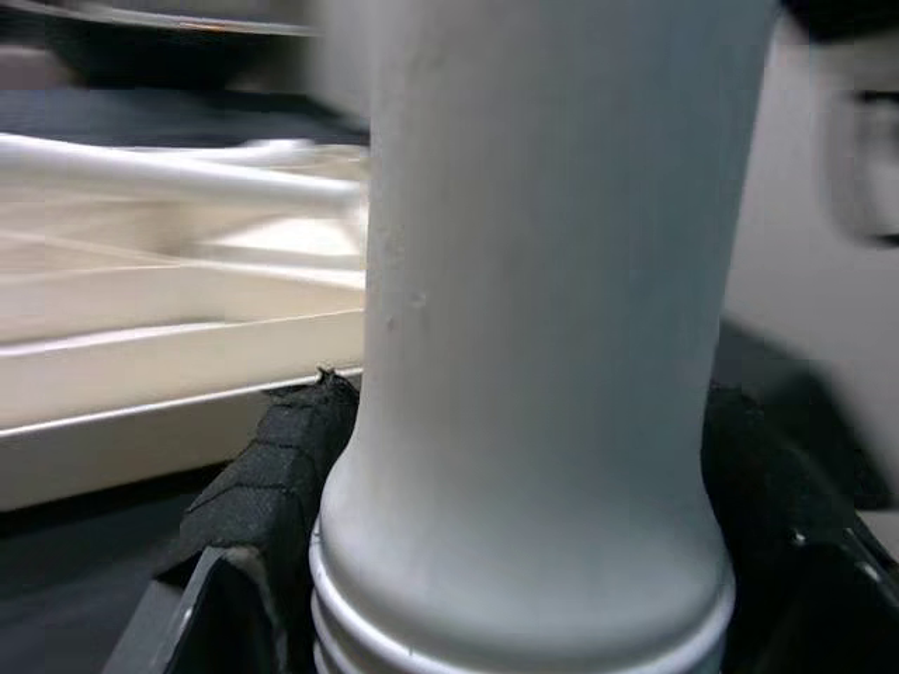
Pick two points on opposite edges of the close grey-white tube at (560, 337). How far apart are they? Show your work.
Actual size ≈ 3.8 cm
Endpoints: (367, 325), (713, 348)
Size in the image = √((713 − 367)² + (348 − 325)²) = 347 px
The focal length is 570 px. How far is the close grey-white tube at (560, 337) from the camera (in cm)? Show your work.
Depth = focal length × actual size / size in the image = 570 × 3.8 / 347 = 6.2 cm
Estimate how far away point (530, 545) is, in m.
0.057
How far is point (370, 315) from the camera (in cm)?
6.4
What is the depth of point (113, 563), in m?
0.204
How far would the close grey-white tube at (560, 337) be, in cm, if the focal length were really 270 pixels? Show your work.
Depth = focal length × actual size / size in the image = 270 × 3.8 / 347 = 3.0 cm
